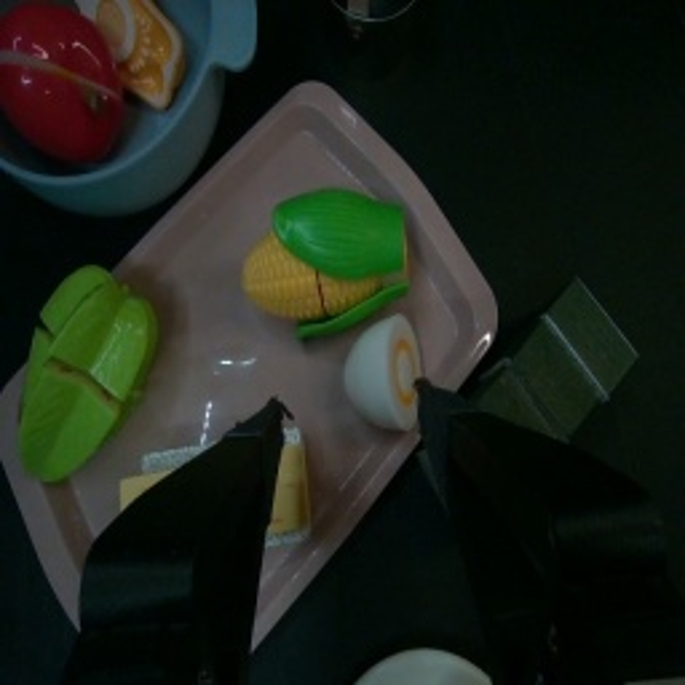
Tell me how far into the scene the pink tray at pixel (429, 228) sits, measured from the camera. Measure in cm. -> 21.8
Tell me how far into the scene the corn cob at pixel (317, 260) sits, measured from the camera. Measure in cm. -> 19.5
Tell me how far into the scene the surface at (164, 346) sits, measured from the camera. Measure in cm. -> 22.0
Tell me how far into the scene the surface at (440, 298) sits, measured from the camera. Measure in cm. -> 22.3
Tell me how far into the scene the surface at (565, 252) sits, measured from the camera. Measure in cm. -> 23.4
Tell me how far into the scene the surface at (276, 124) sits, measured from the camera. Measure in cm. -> 23.5
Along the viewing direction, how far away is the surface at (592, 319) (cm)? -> 19.8
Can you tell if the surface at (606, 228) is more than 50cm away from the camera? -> No.
